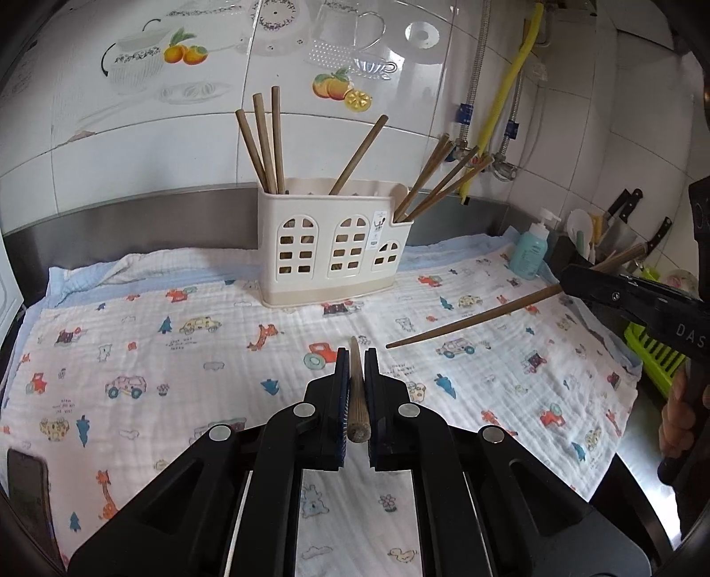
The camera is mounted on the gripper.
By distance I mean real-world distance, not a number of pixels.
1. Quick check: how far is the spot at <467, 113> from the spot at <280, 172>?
Measured in 3D, the distance from the spot at <467, 113> to the spot at <280, 172> is 38.8 cm.
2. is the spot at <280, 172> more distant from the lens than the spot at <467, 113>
no
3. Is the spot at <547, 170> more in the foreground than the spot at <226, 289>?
no
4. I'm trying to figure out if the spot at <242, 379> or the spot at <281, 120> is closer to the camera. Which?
In the comparison between the spot at <242, 379> and the spot at <281, 120>, the closer to the camera is the spot at <242, 379>.
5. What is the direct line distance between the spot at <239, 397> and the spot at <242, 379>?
Straight-line distance, the spot at <239, 397> to the spot at <242, 379>: 2.0 cm.
